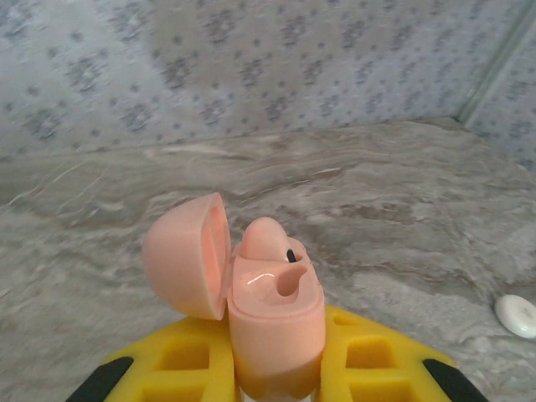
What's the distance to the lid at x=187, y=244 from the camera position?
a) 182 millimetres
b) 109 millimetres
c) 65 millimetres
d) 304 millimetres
c

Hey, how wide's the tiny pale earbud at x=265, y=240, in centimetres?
1.2 centimetres

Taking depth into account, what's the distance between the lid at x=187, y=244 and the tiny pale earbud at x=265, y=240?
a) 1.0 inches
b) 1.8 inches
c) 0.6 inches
a

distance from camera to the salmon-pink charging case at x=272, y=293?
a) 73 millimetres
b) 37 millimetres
a

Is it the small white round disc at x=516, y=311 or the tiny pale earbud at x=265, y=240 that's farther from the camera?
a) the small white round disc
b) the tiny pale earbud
a

